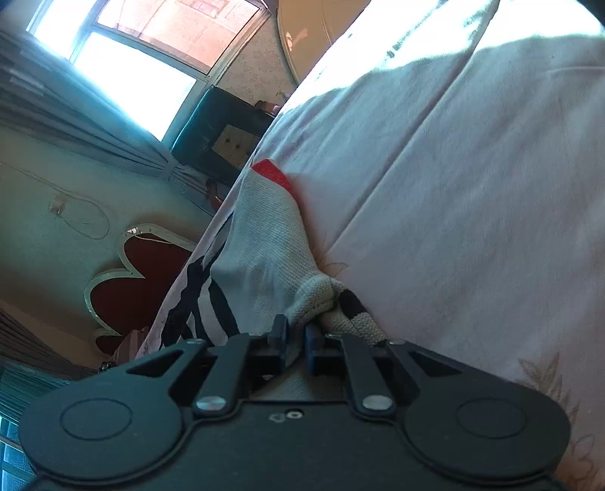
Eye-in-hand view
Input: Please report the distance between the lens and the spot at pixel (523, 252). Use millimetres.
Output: 74 mm
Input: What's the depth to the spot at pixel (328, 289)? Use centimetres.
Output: 12 cm
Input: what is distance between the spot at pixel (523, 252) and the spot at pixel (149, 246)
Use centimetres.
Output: 180 cm
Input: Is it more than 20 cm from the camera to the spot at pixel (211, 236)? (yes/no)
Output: yes
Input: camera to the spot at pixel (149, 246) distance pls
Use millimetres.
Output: 1583 mm
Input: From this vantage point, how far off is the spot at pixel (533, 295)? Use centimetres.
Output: 7 cm
